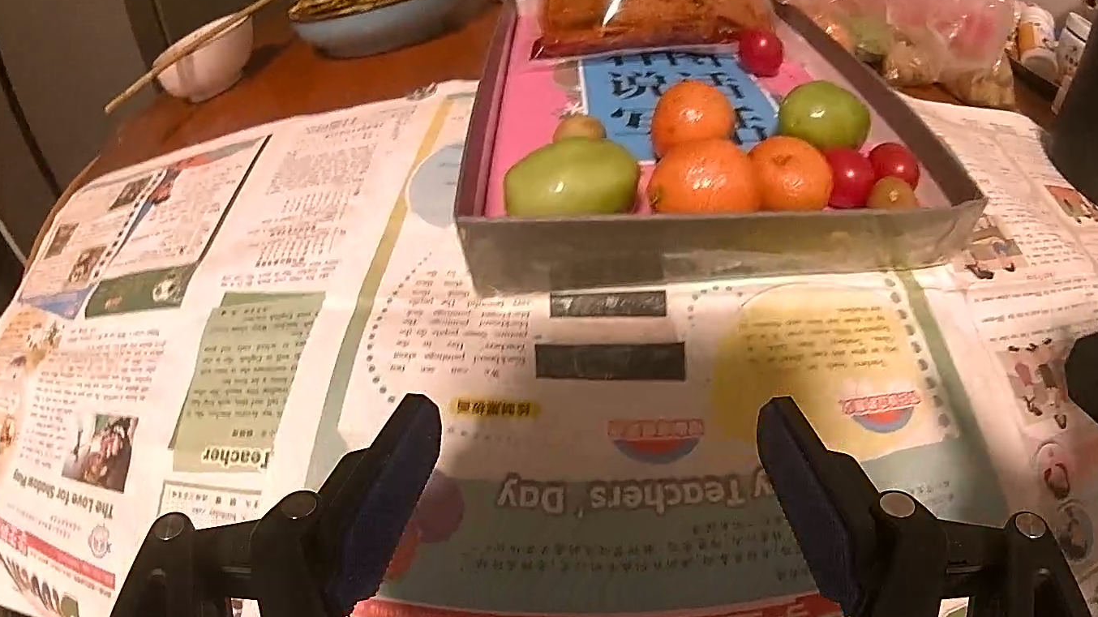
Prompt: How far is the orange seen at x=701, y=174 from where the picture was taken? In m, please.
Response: 0.172 m.

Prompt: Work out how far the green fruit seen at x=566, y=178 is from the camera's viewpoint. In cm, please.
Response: 17.1 cm.

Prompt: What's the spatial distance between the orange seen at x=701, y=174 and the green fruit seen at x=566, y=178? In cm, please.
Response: 4.8 cm.

